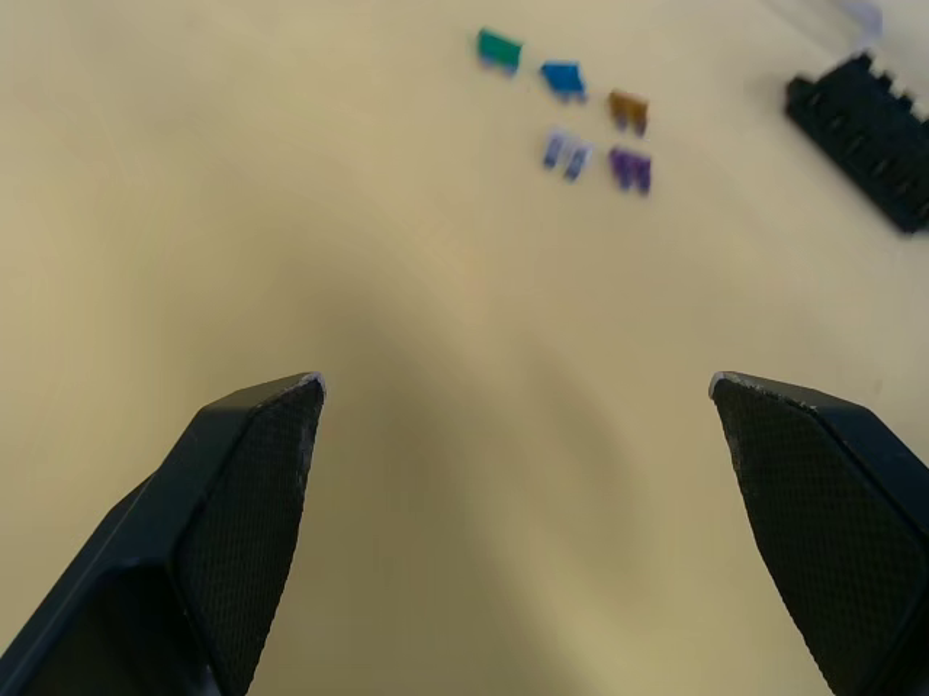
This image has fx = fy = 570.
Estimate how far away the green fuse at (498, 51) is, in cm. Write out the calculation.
Physical size ≈ 1.7 cm
Opposite edges: (478, 45), (518, 58)
Size in pixels = √((518 − 478)² + (58 − 45)²) = 42 px
Depth = focal length × physical size ÷ size in pixels = 570 × 1.7 ÷ 42 = 23.1 cm
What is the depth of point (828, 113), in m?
0.29
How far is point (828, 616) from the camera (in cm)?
6.9
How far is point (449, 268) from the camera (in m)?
0.18
